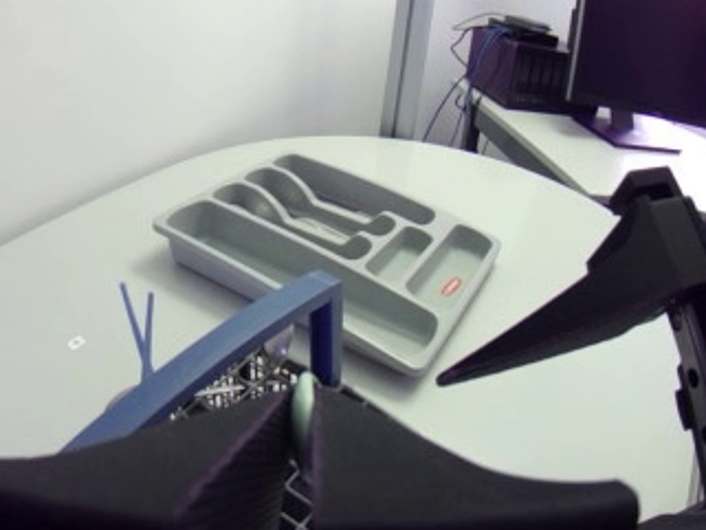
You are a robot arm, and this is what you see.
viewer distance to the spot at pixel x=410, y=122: 1.027m.
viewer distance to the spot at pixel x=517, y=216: 0.785m.
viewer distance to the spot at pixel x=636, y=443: 0.427m.
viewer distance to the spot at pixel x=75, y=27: 0.573m.
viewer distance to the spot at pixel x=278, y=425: 0.094m.
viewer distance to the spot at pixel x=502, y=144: 1.285m.
